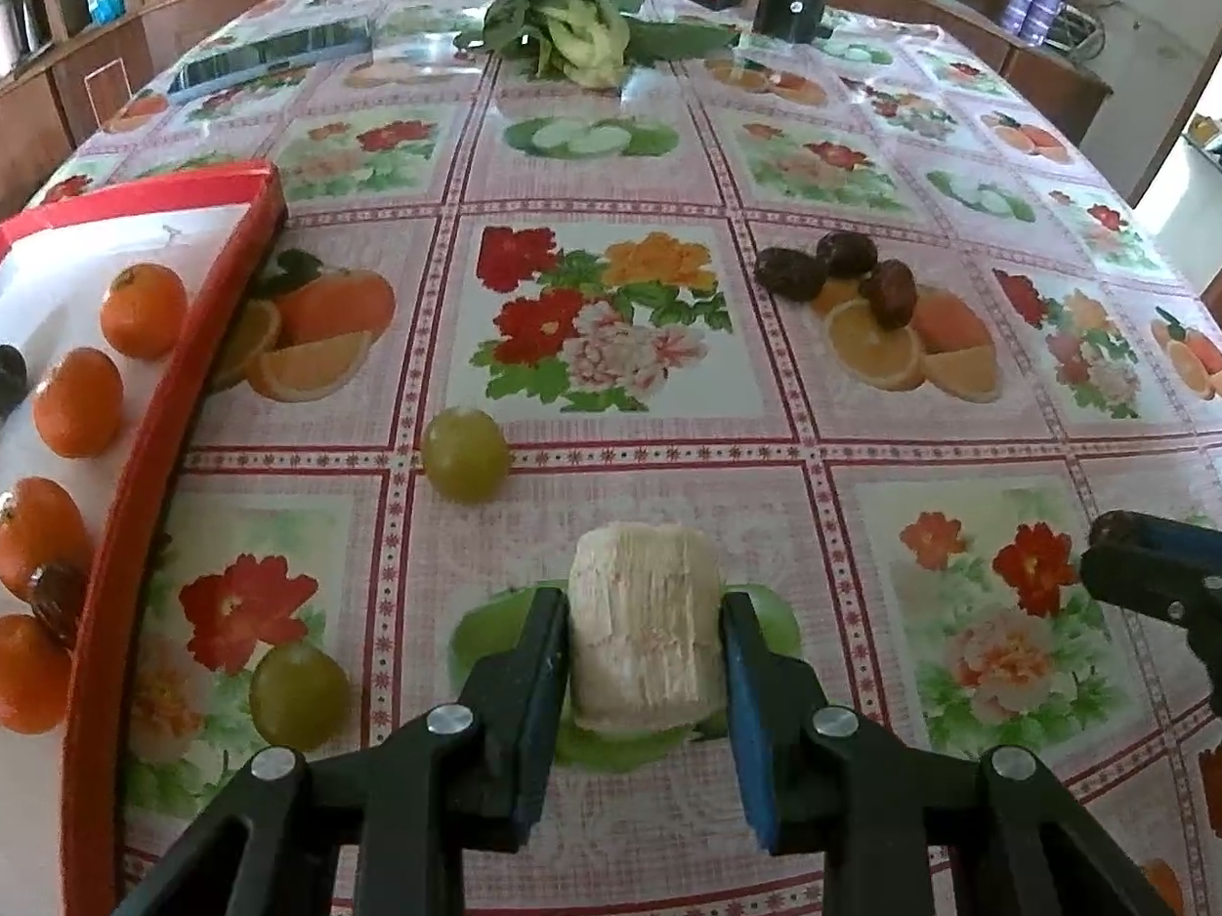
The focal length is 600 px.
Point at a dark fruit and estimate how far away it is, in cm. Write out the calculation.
Location: (787, 273)
Edge pixels: (756, 262), (822, 284)
Apparent size = √((822 − 756)² + (284 − 262)²) = 70 px
True size ≈ 2.5 cm
Distance = focal length × true size ÷ apparent size = 600 × 2.5 ÷ 70 = 21.4 cm
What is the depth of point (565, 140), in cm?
26.0
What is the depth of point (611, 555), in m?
0.112
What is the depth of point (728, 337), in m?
0.199
